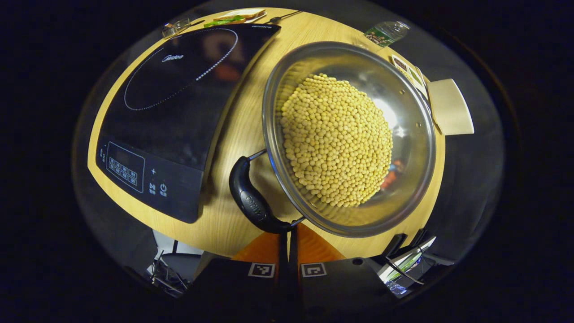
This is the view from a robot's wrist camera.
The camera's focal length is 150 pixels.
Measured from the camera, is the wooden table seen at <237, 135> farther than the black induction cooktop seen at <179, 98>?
yes
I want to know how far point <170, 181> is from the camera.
It's roughly 9.0 centimetres from the lens.
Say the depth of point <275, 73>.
Depth: 8.8 centimetres.
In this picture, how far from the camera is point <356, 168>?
The depth is 16.1 centimetres.
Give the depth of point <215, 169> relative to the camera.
Around 13.8 centimetres.
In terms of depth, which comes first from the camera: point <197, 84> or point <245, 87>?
Point <197, 84> is the nearer one.
